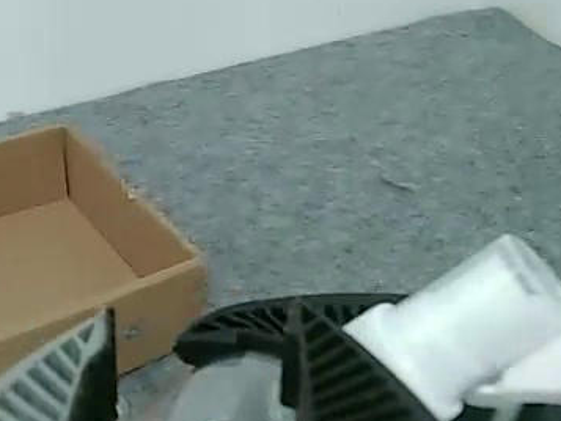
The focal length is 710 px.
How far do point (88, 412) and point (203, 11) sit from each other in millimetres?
525

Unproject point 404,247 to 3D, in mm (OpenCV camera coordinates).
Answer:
(74, 22, 442)

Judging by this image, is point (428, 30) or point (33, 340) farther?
point (428, 30)

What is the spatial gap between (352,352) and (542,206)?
1.378 feet

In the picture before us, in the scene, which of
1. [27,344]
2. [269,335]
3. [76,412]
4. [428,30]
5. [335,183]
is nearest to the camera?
[76,412]

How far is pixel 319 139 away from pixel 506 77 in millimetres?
219

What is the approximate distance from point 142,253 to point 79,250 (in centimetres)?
4.7

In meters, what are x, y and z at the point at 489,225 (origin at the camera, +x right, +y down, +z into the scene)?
(0.131, 0.009, 0.471)

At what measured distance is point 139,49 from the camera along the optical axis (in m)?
0.565

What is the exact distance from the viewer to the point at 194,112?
0.553 metres

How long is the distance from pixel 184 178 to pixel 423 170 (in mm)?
170

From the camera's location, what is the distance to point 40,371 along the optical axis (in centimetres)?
10.3

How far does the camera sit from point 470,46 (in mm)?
715

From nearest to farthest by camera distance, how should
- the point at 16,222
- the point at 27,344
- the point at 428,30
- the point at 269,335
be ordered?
the point at 269,335 < the point at 27,344 < the point at 16,222 < the point at 428,30

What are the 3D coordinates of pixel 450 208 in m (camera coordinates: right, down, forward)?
(0.110, -0.002, 0.483)

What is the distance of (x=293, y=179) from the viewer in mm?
489

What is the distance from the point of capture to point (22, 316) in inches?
13.89

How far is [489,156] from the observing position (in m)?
0.543

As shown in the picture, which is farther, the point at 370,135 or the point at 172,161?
the point at 370,135

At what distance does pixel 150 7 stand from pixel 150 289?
31.4cm

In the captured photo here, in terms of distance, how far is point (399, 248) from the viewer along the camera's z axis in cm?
44.0

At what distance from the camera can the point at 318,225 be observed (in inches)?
17.72

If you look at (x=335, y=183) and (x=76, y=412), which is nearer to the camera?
(x=76, y=412)
